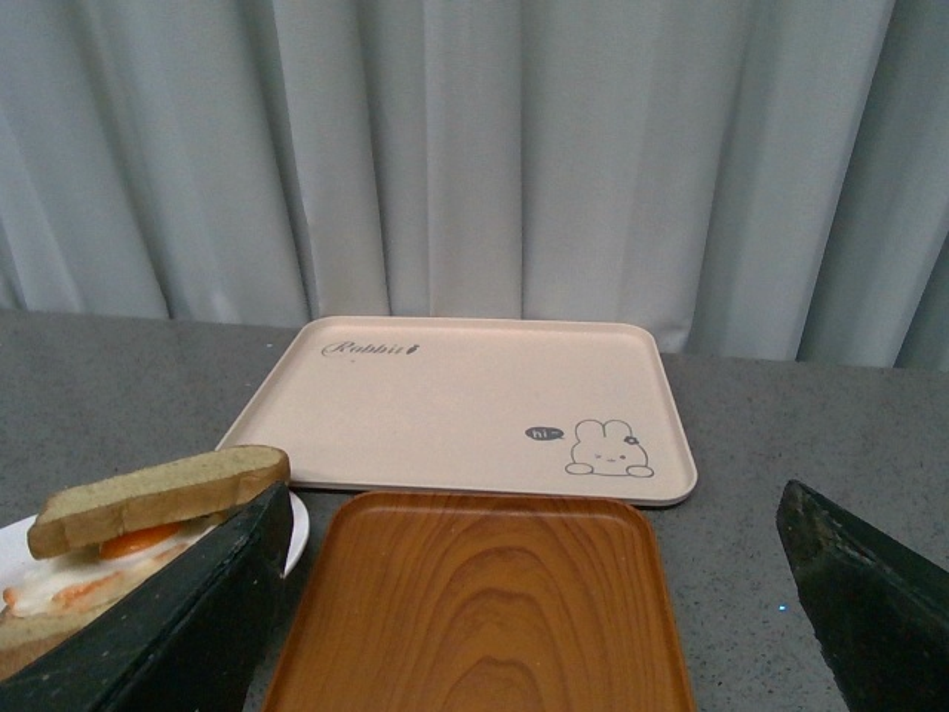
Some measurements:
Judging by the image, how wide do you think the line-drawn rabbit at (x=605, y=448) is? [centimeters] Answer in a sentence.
A gripper closing on the line-drawn rabbit at (x=605, y=448) needs an opening of about 5.8 centimeters.
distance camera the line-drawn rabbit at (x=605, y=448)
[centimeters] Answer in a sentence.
The line-drawn rabbit at (x=605, y=448) sits 48.5 centimeters from the camera.
